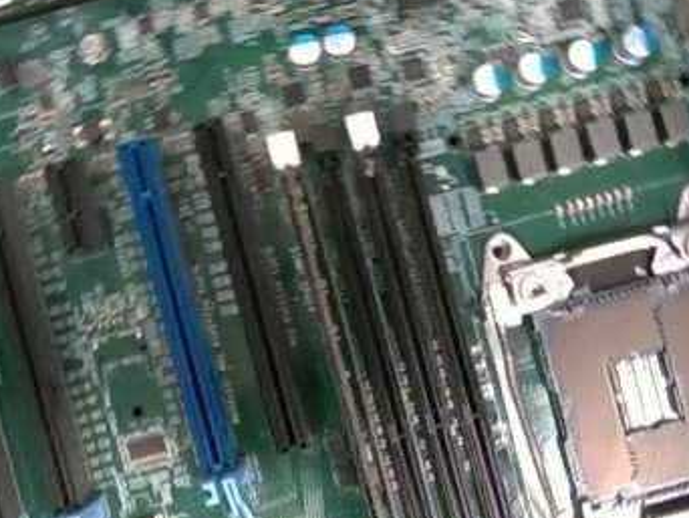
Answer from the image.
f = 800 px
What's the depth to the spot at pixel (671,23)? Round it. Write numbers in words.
Twenty-two centimetres
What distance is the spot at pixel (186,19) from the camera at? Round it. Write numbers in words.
Twenty-two centimetres
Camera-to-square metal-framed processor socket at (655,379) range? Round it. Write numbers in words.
Twenty-two centimetres
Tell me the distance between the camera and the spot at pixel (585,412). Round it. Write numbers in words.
Twenty-two centimetres
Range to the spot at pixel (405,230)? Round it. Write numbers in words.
Twenty-two centimetres
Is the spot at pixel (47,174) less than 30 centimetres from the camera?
Yes
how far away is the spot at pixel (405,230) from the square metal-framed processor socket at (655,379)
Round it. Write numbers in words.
Eight centimetres
